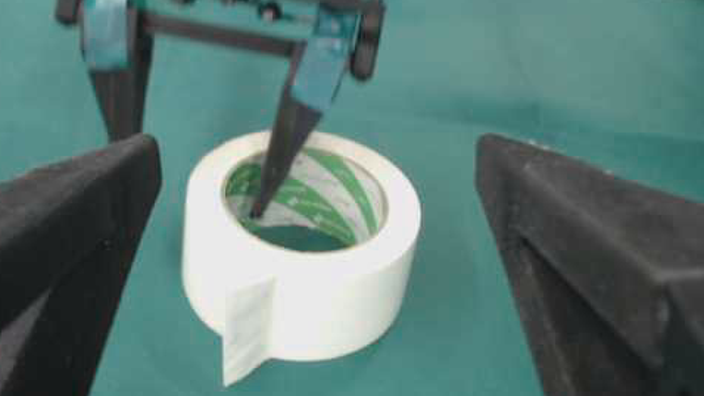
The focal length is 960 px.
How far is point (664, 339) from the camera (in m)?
0.090
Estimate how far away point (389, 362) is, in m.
0.418
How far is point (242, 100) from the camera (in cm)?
58.1
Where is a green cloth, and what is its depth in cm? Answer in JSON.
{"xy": [673, 90], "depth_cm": 65.1}
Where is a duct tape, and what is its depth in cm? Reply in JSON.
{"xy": [304, 281], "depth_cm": 38.6}
